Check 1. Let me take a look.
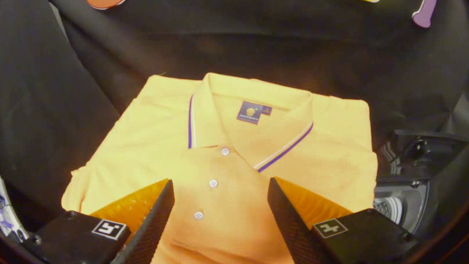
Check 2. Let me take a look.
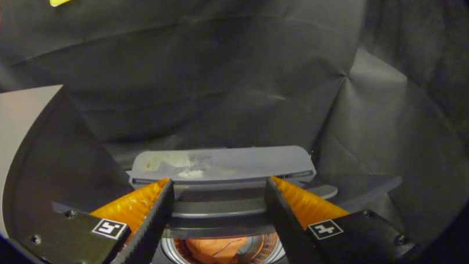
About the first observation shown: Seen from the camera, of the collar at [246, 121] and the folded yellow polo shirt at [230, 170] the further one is the collar.
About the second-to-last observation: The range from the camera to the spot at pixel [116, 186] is 7.2 inches.
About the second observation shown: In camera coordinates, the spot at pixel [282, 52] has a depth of 21.2 inches.
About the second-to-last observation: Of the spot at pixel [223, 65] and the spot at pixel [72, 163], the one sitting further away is the spot at pixel [72, 163].
